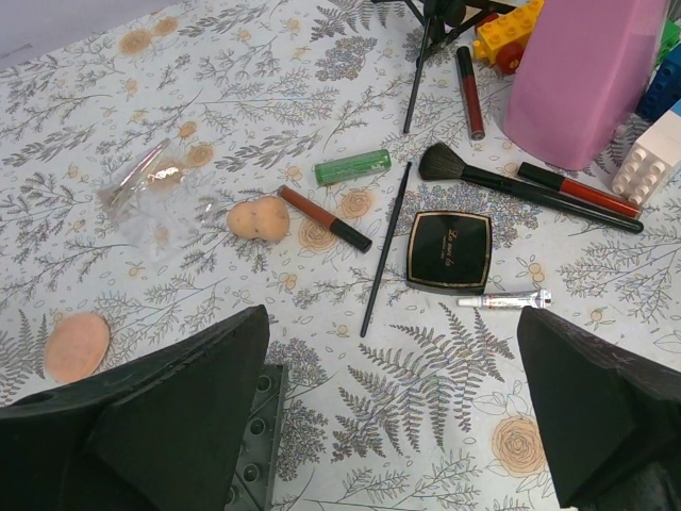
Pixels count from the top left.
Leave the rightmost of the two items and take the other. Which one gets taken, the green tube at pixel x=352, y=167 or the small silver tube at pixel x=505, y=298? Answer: The green tube.
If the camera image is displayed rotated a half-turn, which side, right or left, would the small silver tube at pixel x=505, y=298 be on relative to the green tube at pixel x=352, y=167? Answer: Left.
